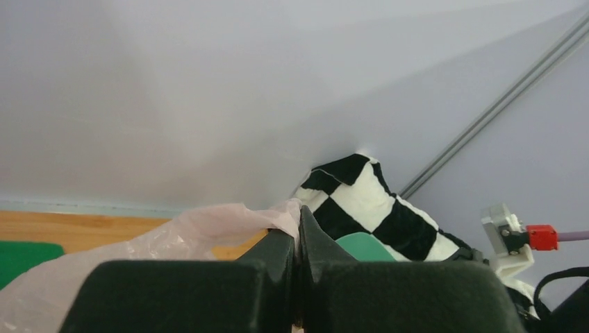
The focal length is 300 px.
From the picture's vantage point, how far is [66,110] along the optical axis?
50.6 centimetres

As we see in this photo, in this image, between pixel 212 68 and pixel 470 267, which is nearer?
pixel 470 267

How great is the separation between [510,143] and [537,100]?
0.12 meters

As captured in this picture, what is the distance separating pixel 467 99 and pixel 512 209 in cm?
31.7

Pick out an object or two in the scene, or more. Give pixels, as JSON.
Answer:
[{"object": "bag", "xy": [201, 226]}]

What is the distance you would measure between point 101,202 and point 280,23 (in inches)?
21.94

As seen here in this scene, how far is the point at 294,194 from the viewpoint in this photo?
87.6 centimetres

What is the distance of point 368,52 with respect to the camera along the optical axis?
59.8cm

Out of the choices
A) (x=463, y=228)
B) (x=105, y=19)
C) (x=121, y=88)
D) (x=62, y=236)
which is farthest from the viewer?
(x=463, y=228)

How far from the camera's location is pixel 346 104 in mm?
688

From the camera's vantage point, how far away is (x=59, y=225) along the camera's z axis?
610mm

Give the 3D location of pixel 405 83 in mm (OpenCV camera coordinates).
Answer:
(243, -199, 689)

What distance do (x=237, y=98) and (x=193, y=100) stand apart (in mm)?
84

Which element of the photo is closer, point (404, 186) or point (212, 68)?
point (212, 68)

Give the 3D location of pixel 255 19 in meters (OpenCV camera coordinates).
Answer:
(-0.073, -0.246, 0.488)

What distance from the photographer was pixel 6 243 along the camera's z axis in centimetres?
50.7

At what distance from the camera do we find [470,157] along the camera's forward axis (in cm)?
88.7

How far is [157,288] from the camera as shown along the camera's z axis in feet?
0.10
